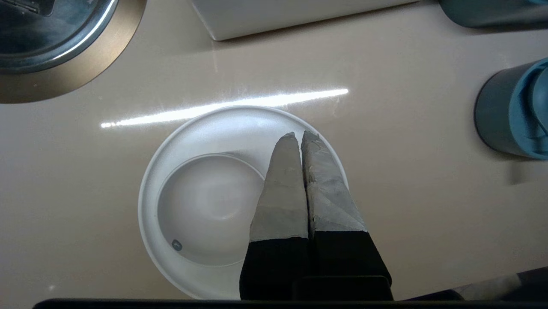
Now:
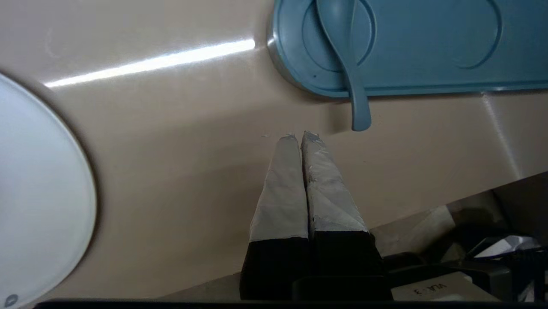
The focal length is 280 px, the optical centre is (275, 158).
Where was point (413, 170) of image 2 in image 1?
out of view
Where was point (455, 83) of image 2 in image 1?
out of view
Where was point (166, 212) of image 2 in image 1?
[374, 231]
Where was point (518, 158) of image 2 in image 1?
out of view
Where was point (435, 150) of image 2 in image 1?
out of view
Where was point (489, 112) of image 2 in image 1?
out of view
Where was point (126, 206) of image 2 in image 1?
hidden
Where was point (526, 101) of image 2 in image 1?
out of view
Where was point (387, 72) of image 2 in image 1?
out of view
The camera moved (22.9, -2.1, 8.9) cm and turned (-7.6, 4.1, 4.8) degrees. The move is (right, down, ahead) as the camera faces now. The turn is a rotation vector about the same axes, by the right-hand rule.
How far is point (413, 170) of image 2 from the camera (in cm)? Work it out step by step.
In image 1: out of view, so can't triangulate
Depth ≈ 36.1 cm
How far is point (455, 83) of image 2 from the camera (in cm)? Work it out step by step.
In image 1: out of view, so can't triangulate
Depth ≈ 30.3 cm
